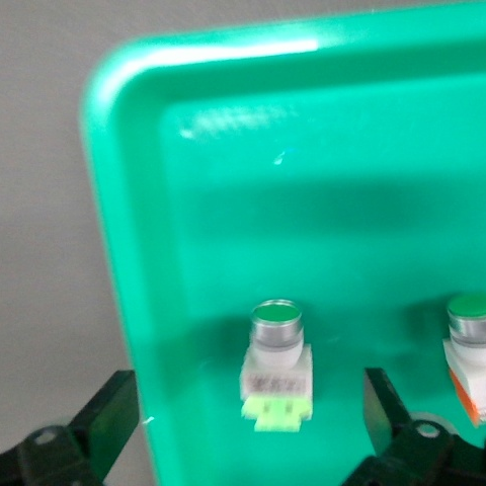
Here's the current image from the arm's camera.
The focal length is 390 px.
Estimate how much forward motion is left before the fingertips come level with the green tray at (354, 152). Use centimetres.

Approx. 4 cm

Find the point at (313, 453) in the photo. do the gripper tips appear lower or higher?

Higher

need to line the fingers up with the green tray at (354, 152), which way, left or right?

Right

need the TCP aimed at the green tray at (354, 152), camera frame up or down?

Up

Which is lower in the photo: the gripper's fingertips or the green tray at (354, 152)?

The gripper's fingertips

